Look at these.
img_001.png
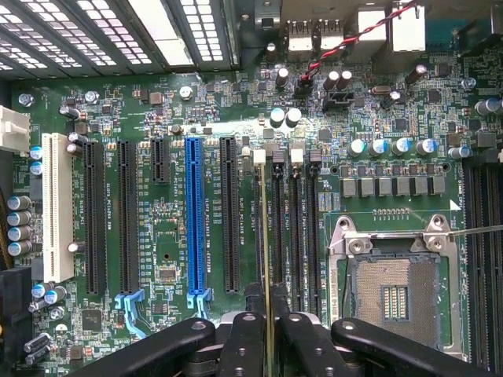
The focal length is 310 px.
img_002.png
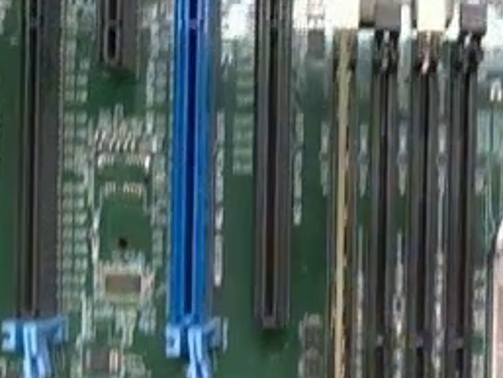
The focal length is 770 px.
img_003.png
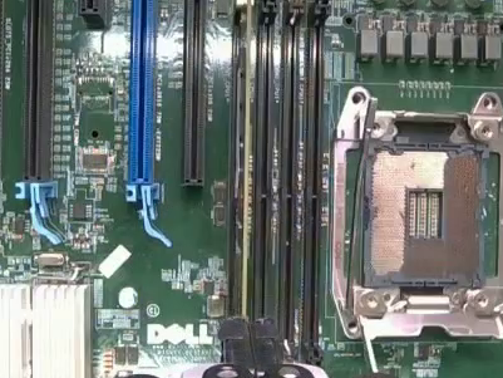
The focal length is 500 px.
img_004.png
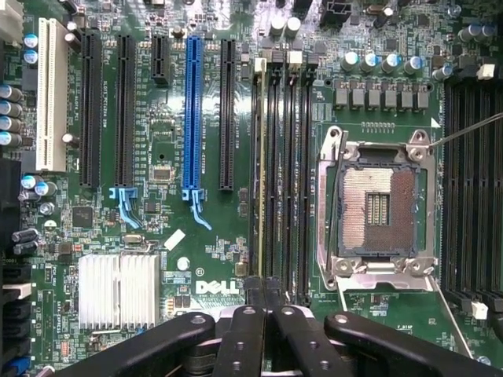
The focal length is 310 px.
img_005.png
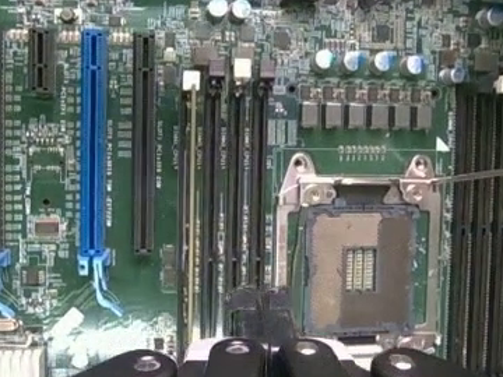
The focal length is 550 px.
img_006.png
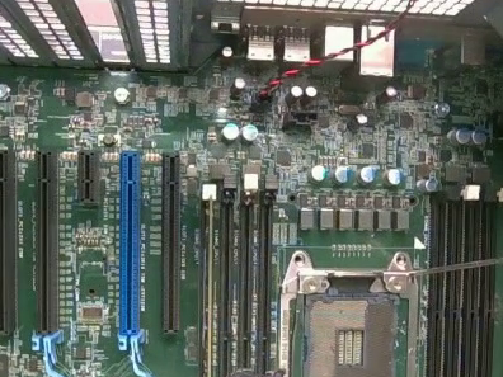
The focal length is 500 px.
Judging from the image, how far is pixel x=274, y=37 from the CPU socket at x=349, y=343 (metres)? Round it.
Roughly 0.16 meters.

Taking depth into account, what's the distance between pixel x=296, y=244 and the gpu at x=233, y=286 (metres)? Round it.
Straight line: 0.04 meters.

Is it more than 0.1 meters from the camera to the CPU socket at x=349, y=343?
Yes

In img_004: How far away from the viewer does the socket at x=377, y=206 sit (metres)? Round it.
About 0.20 meters.

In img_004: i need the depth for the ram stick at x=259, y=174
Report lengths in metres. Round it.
I'd say 0.19 meters.

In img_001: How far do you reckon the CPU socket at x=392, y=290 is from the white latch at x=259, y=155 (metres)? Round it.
That's roughly 0.11 meters.

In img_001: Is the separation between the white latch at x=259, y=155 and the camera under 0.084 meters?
No

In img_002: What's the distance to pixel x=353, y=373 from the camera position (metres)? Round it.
The camera is 0.20 meters from pixel x=353, y=373.

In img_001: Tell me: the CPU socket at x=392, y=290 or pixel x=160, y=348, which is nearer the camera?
That's pixel x=160, y=348.

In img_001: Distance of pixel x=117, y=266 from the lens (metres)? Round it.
Depth: 0.19 meters.

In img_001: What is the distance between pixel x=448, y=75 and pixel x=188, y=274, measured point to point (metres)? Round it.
Somewhere around 0.20 meters.

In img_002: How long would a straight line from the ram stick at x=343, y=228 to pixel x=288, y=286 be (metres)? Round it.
I get 0.02 meters.

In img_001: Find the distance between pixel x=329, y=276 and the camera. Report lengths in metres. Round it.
Estimated at 0.18 meters.

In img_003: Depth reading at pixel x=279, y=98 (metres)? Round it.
The camera is 0.20 meters from pixel x=279, y=98.

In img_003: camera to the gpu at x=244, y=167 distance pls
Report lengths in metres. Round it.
The gpu at x=244, y=167 sits about 0.20 meters away.

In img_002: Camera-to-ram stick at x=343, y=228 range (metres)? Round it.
Roughly 0.20 meters.

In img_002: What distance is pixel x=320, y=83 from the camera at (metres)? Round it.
About 0.20 meters.

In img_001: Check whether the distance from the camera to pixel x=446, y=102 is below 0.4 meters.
Yes

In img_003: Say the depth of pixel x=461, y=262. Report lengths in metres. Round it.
Roughly 0.21 meters.

